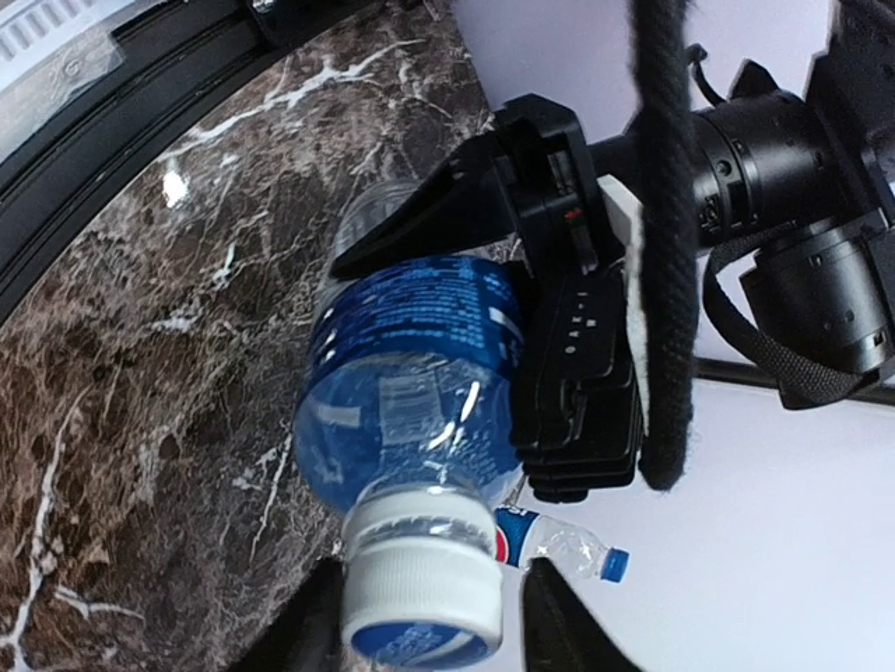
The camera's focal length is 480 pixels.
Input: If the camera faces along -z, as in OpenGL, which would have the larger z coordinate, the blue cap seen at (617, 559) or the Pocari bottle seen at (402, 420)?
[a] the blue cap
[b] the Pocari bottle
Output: b
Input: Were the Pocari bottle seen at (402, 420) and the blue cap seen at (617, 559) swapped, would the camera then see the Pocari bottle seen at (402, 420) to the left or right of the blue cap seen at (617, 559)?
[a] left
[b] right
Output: b
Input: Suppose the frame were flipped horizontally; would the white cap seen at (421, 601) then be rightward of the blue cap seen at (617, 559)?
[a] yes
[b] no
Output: a
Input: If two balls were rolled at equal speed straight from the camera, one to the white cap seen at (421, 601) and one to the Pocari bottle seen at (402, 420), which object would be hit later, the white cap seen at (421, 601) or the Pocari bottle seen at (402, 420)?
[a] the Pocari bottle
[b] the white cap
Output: a
